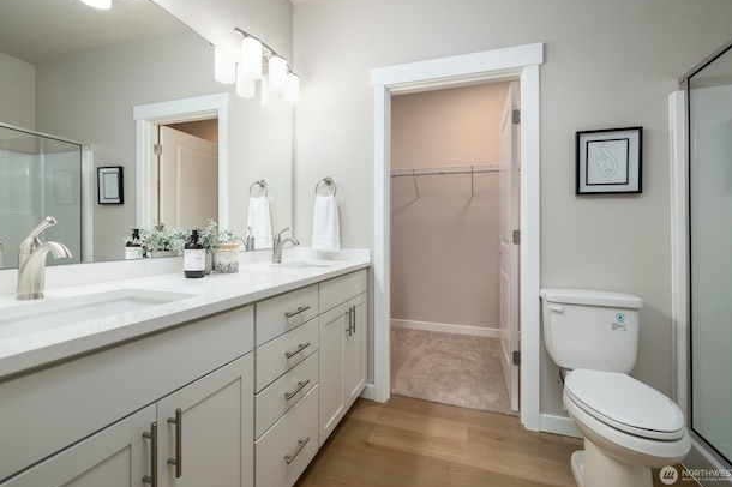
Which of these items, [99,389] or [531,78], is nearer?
[99,389]

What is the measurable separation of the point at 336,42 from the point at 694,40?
1960mm

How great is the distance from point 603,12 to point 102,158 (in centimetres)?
246

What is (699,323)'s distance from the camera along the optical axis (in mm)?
1554

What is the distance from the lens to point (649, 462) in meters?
1.04

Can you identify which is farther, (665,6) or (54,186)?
(665,6)

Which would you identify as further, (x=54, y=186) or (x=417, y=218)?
(x=417, y=218)

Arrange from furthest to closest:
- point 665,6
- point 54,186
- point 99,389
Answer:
point 665,6 → point 54,186 → point 99,389

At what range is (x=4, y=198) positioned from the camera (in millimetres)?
911

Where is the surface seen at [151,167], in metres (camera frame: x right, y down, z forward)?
(-0.92, -0.33, 1.35)

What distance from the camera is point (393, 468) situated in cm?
147

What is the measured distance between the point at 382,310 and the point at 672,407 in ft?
4.45

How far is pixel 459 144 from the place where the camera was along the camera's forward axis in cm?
330

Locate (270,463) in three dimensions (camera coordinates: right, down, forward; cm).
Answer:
(-33, 77, 111)

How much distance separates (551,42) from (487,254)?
1938 mm

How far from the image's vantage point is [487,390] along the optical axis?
7.13 ft

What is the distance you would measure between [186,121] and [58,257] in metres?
0.90

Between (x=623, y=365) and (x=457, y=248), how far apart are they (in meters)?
1.91

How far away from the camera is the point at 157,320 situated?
0.71 metres

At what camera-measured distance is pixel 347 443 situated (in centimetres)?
164

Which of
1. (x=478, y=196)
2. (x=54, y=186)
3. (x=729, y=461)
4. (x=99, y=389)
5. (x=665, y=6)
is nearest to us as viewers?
(x=99, y=389)

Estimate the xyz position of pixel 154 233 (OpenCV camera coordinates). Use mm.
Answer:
(-904, -44, 1351)

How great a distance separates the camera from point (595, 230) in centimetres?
170
